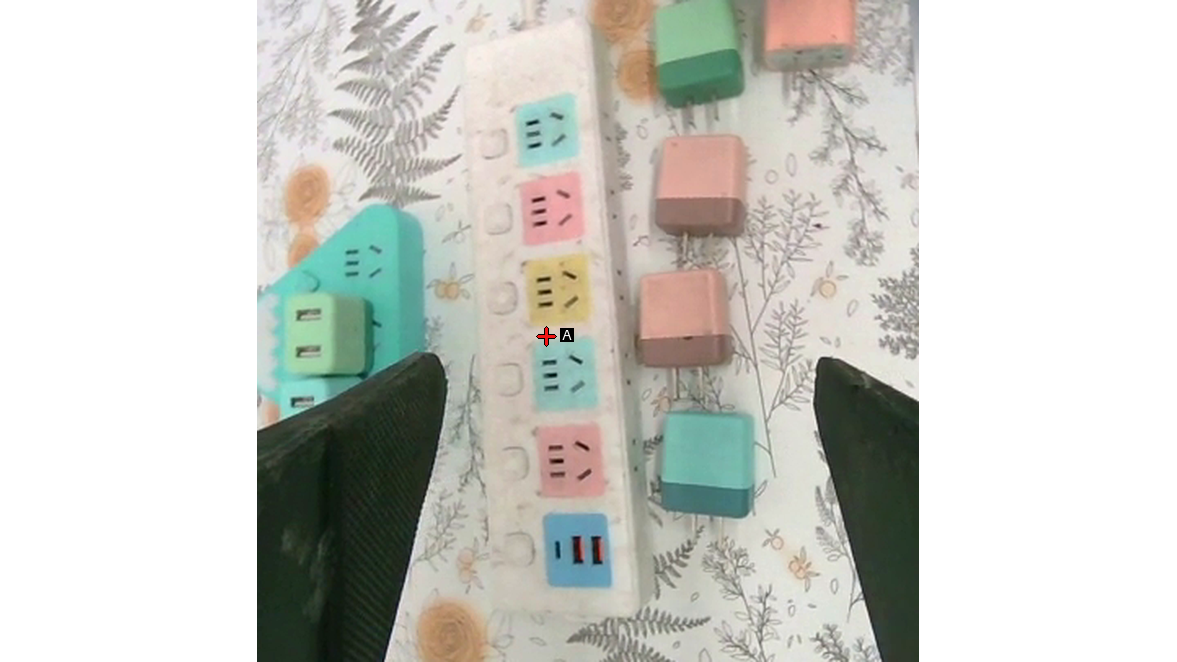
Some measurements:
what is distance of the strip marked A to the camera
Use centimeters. 32.1
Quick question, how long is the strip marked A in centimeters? 29.7
